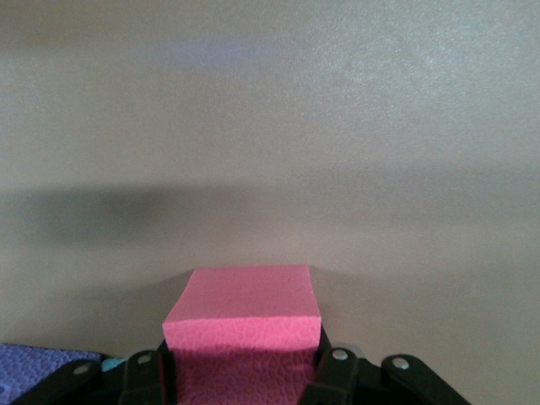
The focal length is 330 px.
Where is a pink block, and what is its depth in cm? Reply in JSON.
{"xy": [242, 326], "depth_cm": 11.3}
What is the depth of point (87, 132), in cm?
15.7
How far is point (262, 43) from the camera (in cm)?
14.8
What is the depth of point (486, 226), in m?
0.166
